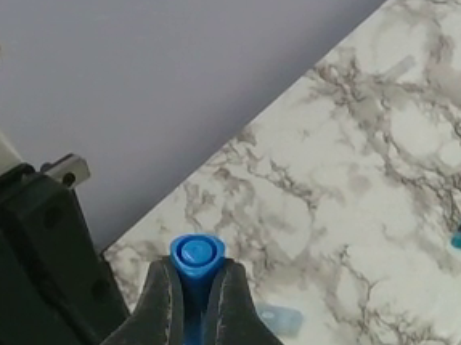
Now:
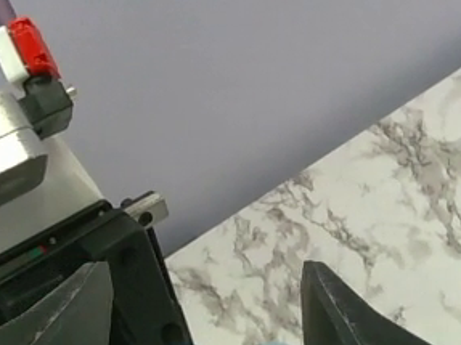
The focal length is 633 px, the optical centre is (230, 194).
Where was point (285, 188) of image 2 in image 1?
[229, 147]
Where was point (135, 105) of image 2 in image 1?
[61, 86]
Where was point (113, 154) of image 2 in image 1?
[49, 139]
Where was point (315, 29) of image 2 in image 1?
out of view
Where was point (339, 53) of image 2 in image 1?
[261, 2]
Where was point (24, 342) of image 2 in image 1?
on the gripper
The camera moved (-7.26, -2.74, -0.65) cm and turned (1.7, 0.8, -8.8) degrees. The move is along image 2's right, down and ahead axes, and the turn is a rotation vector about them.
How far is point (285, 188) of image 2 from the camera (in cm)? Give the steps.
Same point in image 1: (229, 147)
Lens distortion: small
Corrected for the turn = (229, 147) rotated by (-1.7, -0.8, 8.8) degrees = (226, 165)
Disparity in x = 226 − 285 = -59 px
Pixels from centre = 226 − 230 = -4 px
Depth = (focal length × move right − pixels from centre × move ahead) / disparity = (633 × (-7.26) − (-4) × (-0.65)) / (-59) = (-4595.58 − 2.6) / (-59) = -4598.18 / (-59) = 77.9 cm
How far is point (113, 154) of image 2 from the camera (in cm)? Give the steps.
Same point in image 1: (49, 139)
Lens distortion: small
Corrected for the turn = (49, 139) rotated by (-1.7, -0.8, 8.8) degrees = (49, 130)
Disparity in x = 49 − 113 = -64 px
Pixels from centre = 49 − 230 = -181 px
Depth = (focal length × move right − pixels from centre × move ahead) / disparity = (633 × (-7.26) − (-181) × (-0.65)) / (-64) = (-4595.58 − 117.65) / (-64) = -4713.23 / (-64) = 73.6 cm
